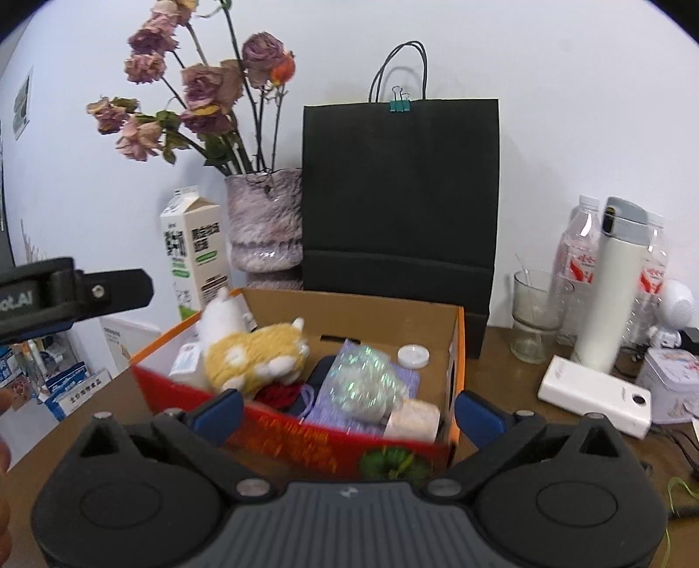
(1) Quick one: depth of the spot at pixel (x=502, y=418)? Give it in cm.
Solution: 9.4 cm.
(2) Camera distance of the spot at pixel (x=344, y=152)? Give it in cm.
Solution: 37.5 cm.
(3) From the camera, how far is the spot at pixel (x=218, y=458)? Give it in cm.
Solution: 6.4 cm.
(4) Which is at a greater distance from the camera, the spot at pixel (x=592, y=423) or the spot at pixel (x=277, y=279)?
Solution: The spot at pixel (x=277, y=279).
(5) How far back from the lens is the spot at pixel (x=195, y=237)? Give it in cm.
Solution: 42.0 cm.
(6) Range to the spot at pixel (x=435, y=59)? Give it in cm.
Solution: 35.7 cm.
